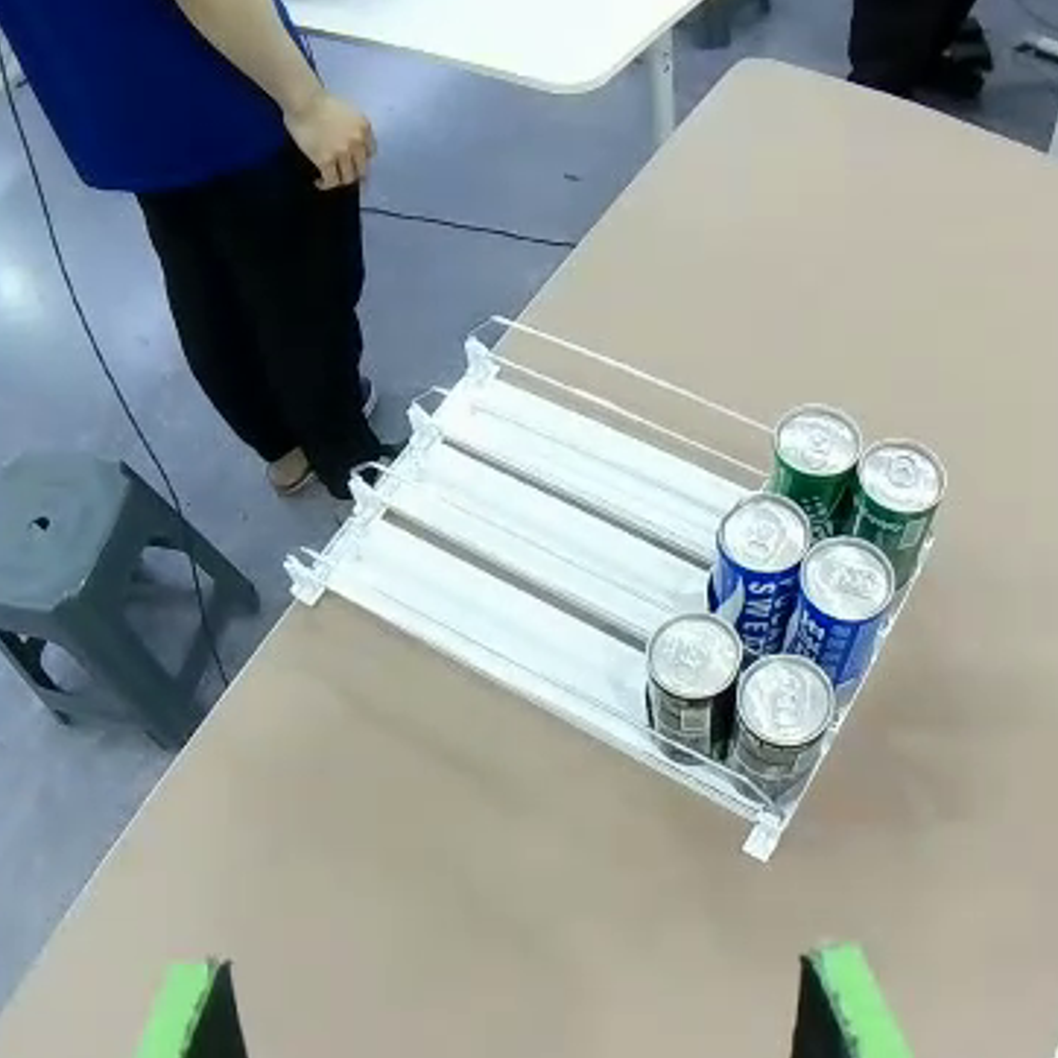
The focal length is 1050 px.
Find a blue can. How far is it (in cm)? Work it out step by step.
Position in the image: (767, 527)
Endpoints: (713, 570), (799, 585)
Size in the image = √((799 − 713)² + (585 − 570)²) = 87 px
Real size ≈ 4.8 cm
Distance = focal length × real size ÷ size in the image = 1050 × 4.8 ÷ 87 = 57.9 cm
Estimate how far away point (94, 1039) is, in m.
0.63
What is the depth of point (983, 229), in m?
0.83
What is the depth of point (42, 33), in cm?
90.2
